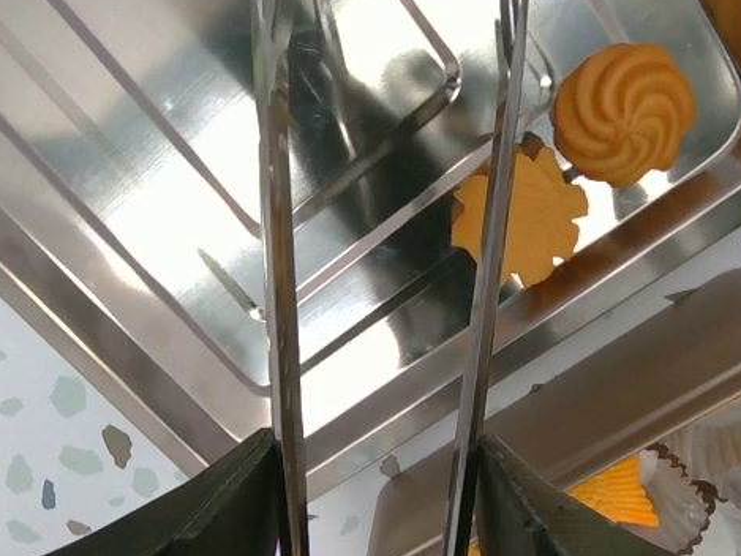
Which side edge of the frame is the swirl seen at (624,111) closest to: left or right?
Answer: right
Would the NumPy slice img[:, :img.shape[1] // 2] include the swirl?
Answer: no
